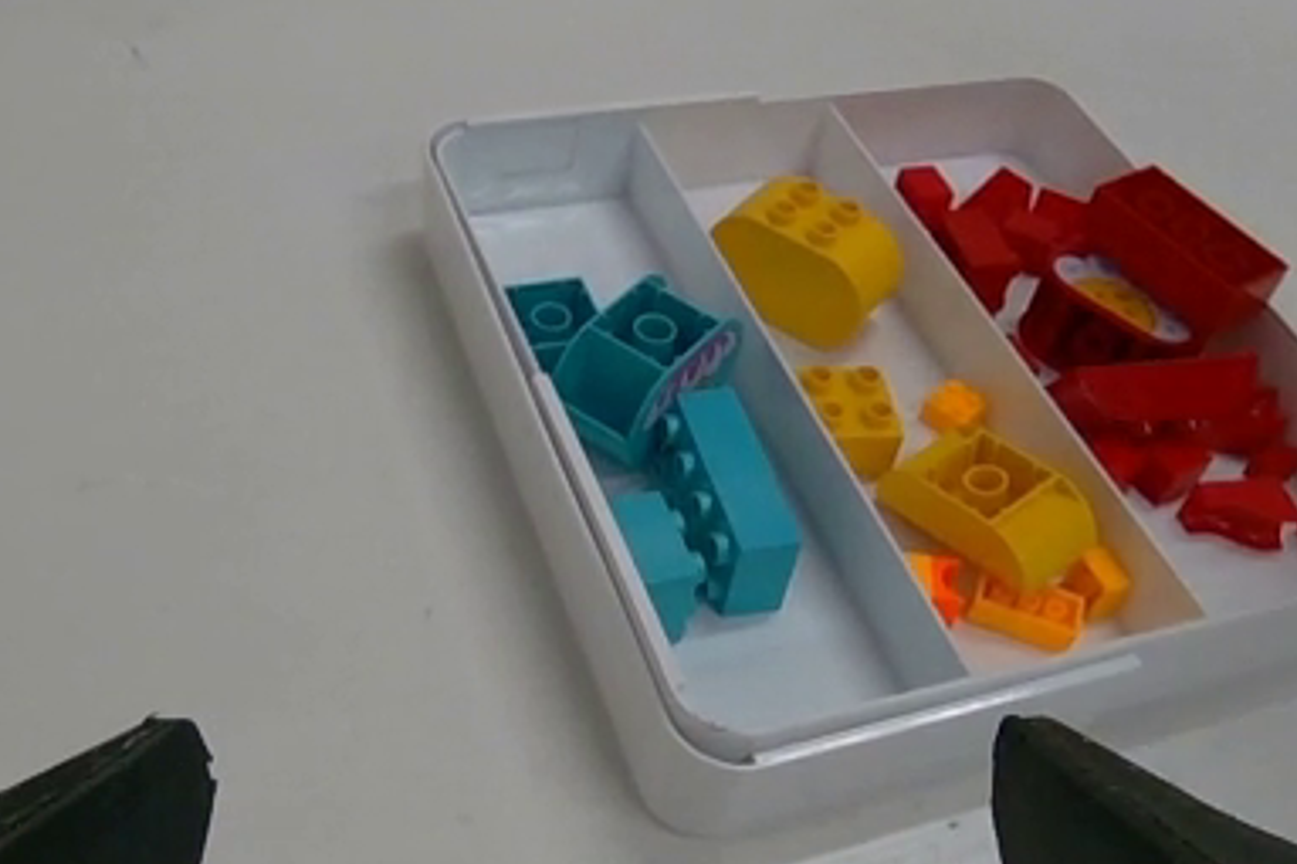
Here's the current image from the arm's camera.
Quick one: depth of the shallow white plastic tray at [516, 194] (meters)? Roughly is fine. 0.49 meters
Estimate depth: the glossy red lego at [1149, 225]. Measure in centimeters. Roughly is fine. 45 centimeters
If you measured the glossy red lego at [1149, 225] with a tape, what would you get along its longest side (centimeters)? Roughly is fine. 7 centimeters
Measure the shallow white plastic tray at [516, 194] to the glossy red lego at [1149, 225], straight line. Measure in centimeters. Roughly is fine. 22 centimeters
